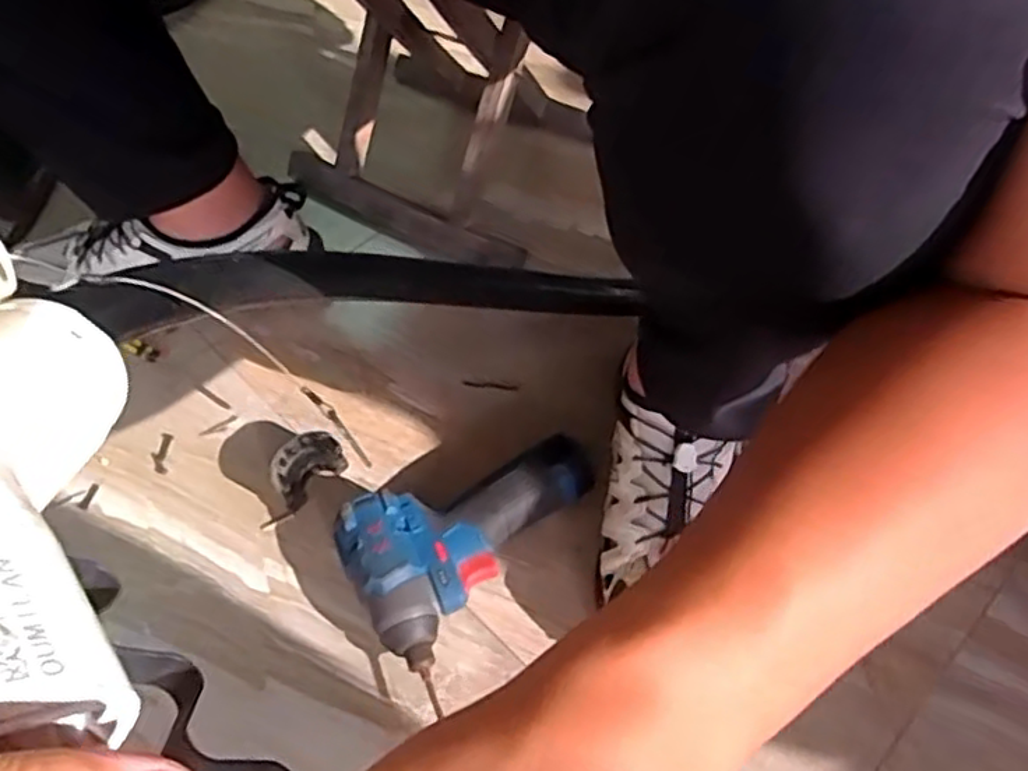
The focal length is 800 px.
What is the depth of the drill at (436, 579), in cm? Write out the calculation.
Edge pixels: (565, 434), (411, 670)
Real span ≈ 20.2 cm
Span in pixels = √((565 − 411)² + (670 − 434)²) = 282 px
Distance = focal length × real span / span in pixels = 800 × 20.2 / 282 = 57.3 cm
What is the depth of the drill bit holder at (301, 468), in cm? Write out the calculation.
Edge pixels: (275, 489), (336, 438)
Real span ≈ 6.2 cm
Span in pixels = √((336 − 275)² + (489 − 438)²) = 80 px
Distance = focal length × real span / span in pixels = 800 × 6.2 / 80 = 62.0 cm
